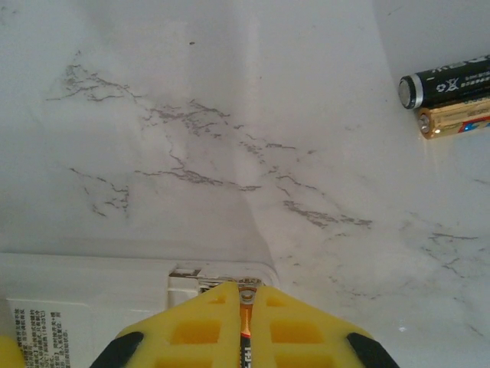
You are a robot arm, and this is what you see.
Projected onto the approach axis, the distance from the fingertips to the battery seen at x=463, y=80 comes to 0.02m.
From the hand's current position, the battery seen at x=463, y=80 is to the right.
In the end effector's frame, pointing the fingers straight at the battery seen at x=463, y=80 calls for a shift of 0.06m to the right and 0.06m up.
